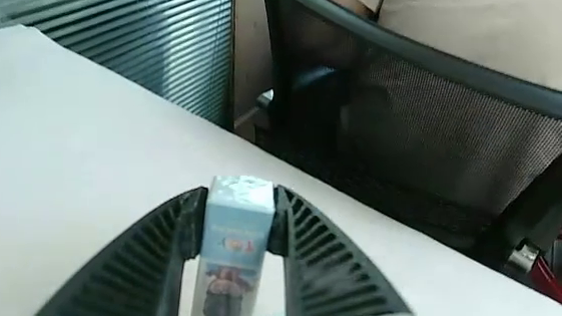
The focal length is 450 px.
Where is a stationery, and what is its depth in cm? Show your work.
Pixel: (232, 288)
Opposite edges: (198, 268), (259, 280)
Span in the image = √((259 - 198)² + (280 - 268)²) = 62 px
Real span ≈ 1.9 cm
Depth = focal length × real span / span in the image = 450 × 1.9 / 62 = 13.8 cm
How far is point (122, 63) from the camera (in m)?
1.01
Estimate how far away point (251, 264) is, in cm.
13.2
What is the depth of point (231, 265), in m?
0.13
